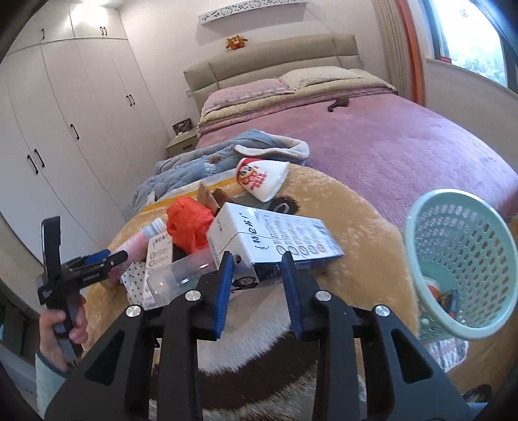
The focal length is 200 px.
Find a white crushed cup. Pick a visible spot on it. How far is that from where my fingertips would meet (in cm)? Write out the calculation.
Where the fingertips would meet: at (260, 265), depth ≈ 12.9 cm
White crushed cup: at (261, 177), depth ≈ 31.4 cm
Ahead = object depth - fingertip depth = 31.4 - 12.9 = 18.5 cm
Right of the fingertips ≈ 0.3 cm
Down from the fingertips ≈ -8.8 cm
Straight-line distance = √(ahead² + right² + down²) = √(18.5² + 0.3² + (-8.8)²) = 20.5 cm
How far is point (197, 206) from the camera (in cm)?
24.8
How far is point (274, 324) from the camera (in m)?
0.185
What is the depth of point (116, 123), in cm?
123.0
